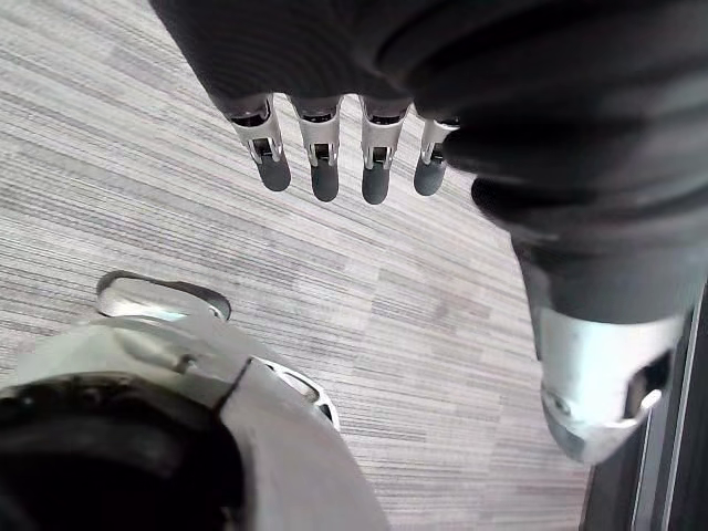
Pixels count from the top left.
How far away does the spot at 141,455 sit from the point where this was shot? I need it in metres. Round it.
The camera is 0.10 meters from the spot at 141,455.
Length of the straight line joining the spot at 443,433 and the spot at 455,176? I need it in metres. Round it.
Best guess: 0.59 meters.
Estimate, in the real 3D scene, the distance from the spot at 141,455 to the spot at 210,291. I need it in metres. Round it.
It comes to 0.47 meters.
